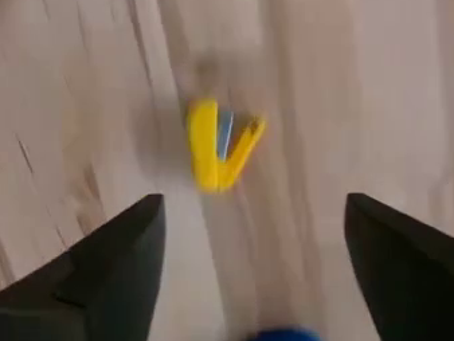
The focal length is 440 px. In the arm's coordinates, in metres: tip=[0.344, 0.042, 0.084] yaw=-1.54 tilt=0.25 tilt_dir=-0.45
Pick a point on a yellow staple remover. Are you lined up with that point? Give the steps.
Yellow staple remover: pixel (223, 142)
Spot straight below the gripper: (220, 154)
Gap right in the picture ≈ 0.003 m
Gap up in the picture ≈ 0.004 m
Picture right, in the arm's axes = (cos(yaw), sin(yaw)) = (cos(-1.54), sin(-1.54)) = (0.031, -1.000)
Picture up, in the arm's axes = (-sin(yaw), cos(yaw)) = (1.000, 0.031)
Move = gap right × picture right + gap up × picture up = 0.003 × (0.031, -1.000) + 0.004 × (1.000, 0.031) = (0.004, -0.003) m
New position = tip + move = (0.344, 0.042) + (0.004, -0.003) = (0.348, 0.039) m
Length of the move = √(0.004² + (-0.003)²) = 0.005 m
Lined up (within 0.02 m)? 0.005 < 0.02, so yes
